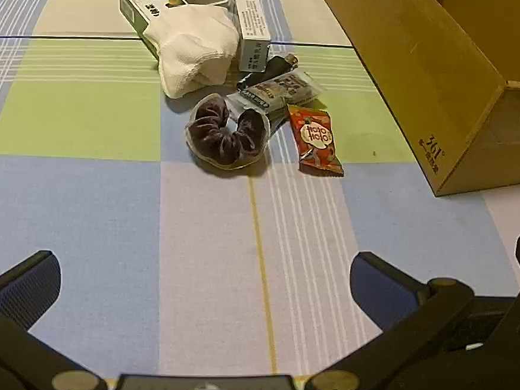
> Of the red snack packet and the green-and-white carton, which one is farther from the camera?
the green-and-white carton
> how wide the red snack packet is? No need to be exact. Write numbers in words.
three centimetres
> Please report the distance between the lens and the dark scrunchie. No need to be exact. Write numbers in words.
thirty-three centimetres
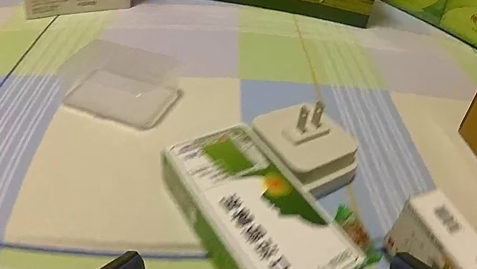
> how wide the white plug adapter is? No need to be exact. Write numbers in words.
six centimetres
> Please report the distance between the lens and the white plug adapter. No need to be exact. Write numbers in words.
twenty-three centimetres
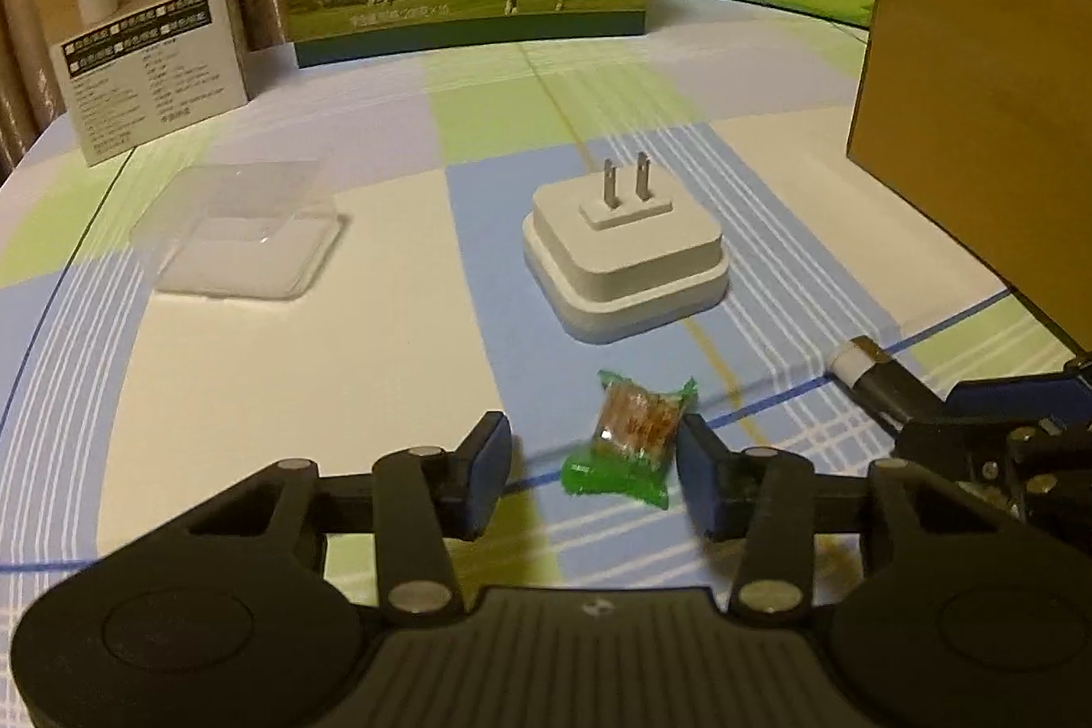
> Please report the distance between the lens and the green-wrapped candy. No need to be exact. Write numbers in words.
fifteen centimetres
